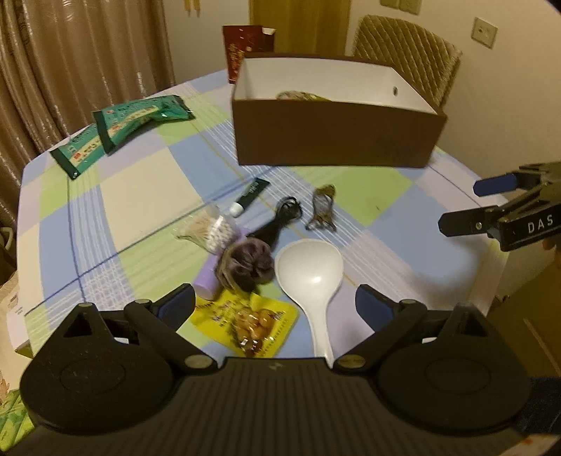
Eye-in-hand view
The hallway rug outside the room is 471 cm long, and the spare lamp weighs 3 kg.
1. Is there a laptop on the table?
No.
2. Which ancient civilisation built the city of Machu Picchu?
The Inca built Machu Picchu.
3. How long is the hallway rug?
The hallway rug is 471 cm long.
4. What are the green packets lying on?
The checked table cover.
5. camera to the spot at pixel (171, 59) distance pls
Roughly 112.0 centimeters from the viewpoint.
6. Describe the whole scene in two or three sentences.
A camera looks down at a table with a pastel checked cover, where a group of small items lies in the middle and an open box stands at the far side. Black gripper parts fill the bottom of the view, and another dark mechanical part reaches in from the right. Curtains and chairs can be seen around the table.
